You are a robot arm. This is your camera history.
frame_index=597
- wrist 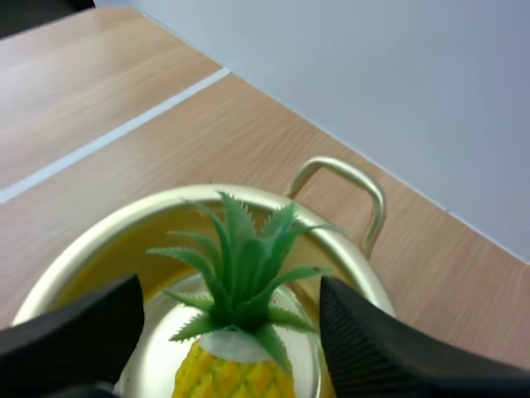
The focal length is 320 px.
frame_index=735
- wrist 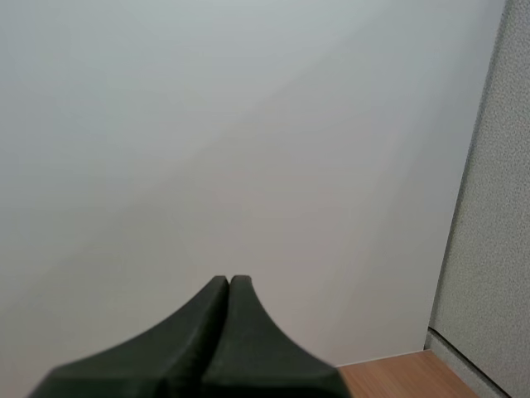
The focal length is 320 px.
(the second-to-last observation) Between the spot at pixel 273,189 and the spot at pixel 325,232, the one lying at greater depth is the spot at pixel 273,189.
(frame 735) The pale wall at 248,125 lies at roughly 36.7 cm from the camera.
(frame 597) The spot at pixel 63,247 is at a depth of 23.1 cm.
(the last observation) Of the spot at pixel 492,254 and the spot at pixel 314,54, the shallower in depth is the spot at pixel 314,54.
